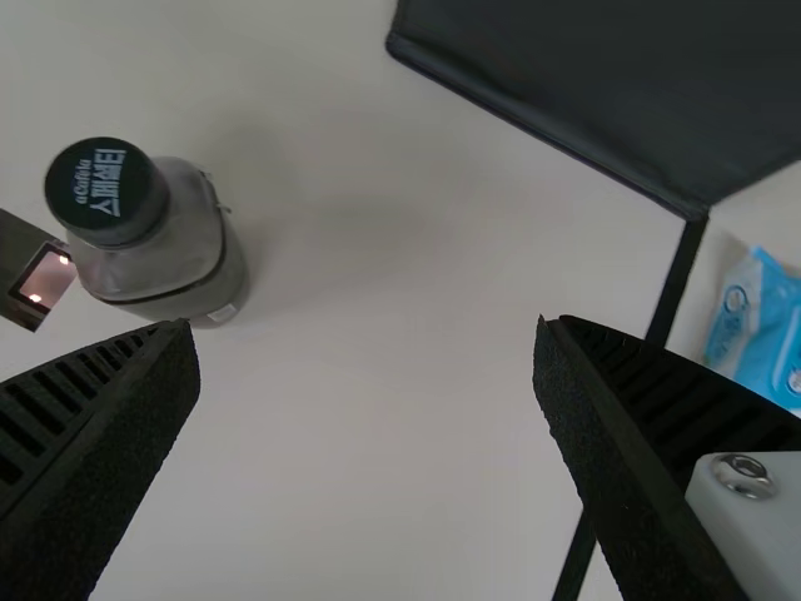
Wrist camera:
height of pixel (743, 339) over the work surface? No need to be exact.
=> Approximately 36 mm
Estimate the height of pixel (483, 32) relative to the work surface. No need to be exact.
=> Approximately 61 mm
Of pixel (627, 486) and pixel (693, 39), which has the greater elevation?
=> Pixel (627, 486)
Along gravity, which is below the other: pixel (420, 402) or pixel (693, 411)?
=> Pixel (420, 402)
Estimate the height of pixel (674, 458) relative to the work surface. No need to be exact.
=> Approximately 276 mm
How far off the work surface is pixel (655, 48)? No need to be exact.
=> Approximately 116 mm
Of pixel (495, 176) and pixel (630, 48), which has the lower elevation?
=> Pixel (495, 176)
